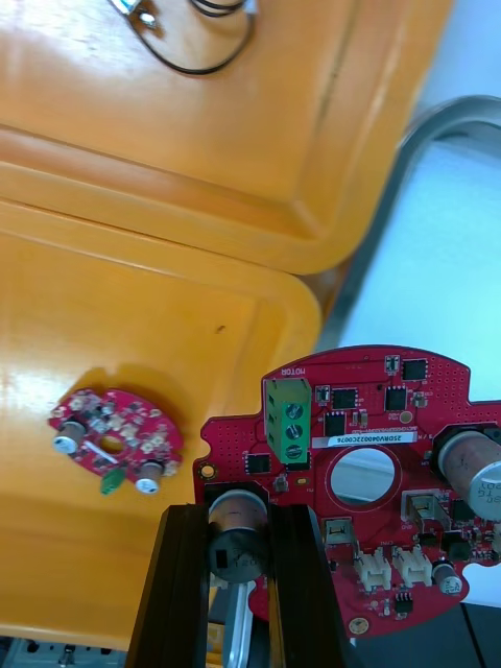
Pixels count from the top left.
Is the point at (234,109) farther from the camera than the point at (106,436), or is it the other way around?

point at (106,436)

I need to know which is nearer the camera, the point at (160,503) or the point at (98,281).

point at (98,281)

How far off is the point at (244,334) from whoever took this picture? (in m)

0.263

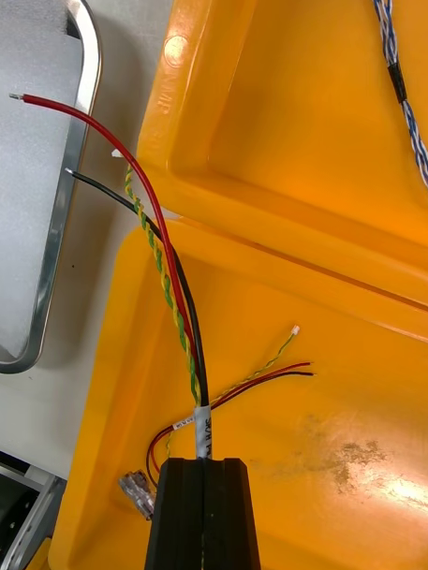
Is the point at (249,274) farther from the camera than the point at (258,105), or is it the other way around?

point at (258,105)

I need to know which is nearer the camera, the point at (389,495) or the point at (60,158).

point at (60,158)

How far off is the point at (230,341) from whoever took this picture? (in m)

0.262

